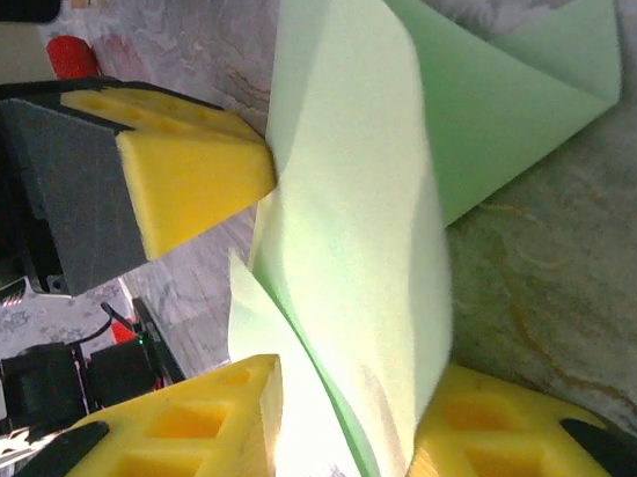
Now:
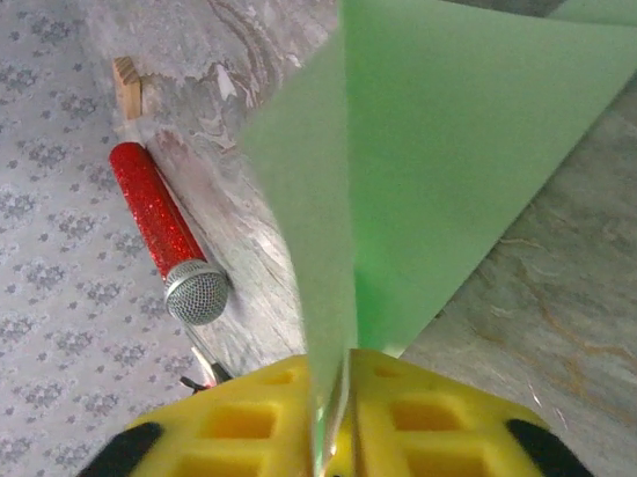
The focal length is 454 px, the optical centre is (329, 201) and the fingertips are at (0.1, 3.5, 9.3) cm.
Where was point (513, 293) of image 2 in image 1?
[478, 281]
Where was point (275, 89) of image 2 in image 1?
out of view
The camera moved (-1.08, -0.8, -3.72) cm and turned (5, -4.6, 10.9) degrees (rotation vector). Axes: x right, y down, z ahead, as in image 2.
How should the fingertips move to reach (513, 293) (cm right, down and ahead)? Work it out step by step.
In image 1: (478, 281)
Lens distortion: small
Without the rotation = (478, 281) rotated by (-5, 4.6, -10.9) degrees = (539, 291)
Disparity in x = 539 − 513 = 26 px
Pixels from centre = 539 − 329 = 210 px
Depth = (focal length × move right − pixels from centre × move ahead) / disparity = (454 × (-1.08) − 210 × (-3.72)) / 26 = (-490.32 − (-781.2)) / 26 = 290.88 / 26 = 11.2 cm
Right of the camera = (x − centre x) × depth / focal length = (513 − 329) × 11.2 / 454 = 4.5 cm
Down from the camera = (y − centre y) × depth / focal length = (293 − 201) × 11.2 / 454 = 2.3 cm
From the fingertips = (right, down, depth) − fingertips = (4.5, 2.3, 11.2) − (0.1, 3.5, 9.3) = (4.4, -1.2, 1.9) cm
Is that point where the fingertips would close? no
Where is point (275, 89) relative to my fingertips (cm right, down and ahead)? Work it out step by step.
In image 1: out of view, so can't triangulate
Depth by eye ≈ 18.4 cm
Right of the camera = (x − centre x) × depth / focal length = (275 − 329) × 18.4 / 454 = -2.2 cm
Down from the camera = (y − centre y) × depth / focal length = (89 − 201) × 18.4 / 454 = -4.5 cm
From the fingertips = (right, down, depth) − fingertips = (-2.2, -4.5, 18.4) − (0.1, 3.5, 9.3) = (-2.3, -8.0, 9.1) cm
Is that point where the fingertips would close? no
